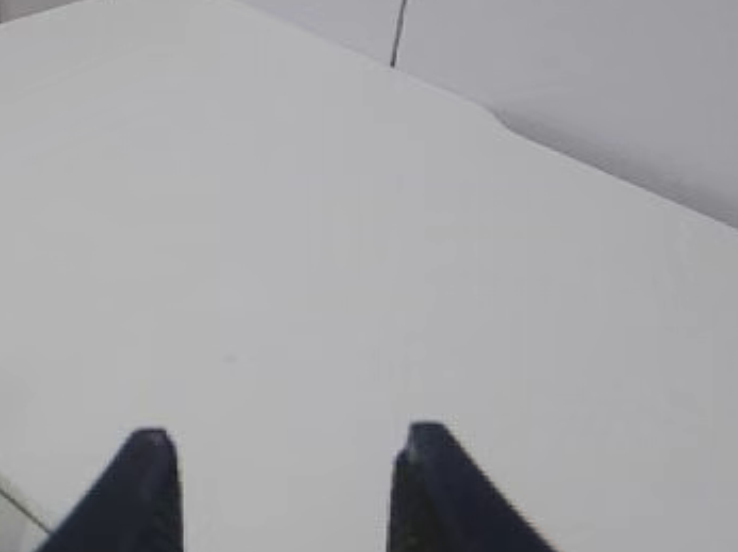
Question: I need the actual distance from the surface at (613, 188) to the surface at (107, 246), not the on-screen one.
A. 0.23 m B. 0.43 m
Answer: B.

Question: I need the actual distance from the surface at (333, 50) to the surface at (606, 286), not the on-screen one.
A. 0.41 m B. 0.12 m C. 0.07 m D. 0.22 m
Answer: A.

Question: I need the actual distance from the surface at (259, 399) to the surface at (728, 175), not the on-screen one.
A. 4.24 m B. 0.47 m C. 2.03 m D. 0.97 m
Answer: B.

